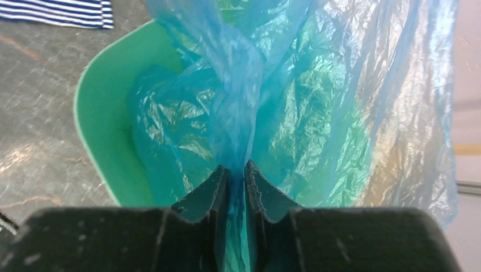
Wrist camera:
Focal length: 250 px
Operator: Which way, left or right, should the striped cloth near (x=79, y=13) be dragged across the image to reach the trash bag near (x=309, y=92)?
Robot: Right.
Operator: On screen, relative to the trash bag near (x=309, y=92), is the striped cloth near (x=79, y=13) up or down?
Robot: Up.
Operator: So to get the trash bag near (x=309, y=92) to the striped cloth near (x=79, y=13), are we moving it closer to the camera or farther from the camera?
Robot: Farther.
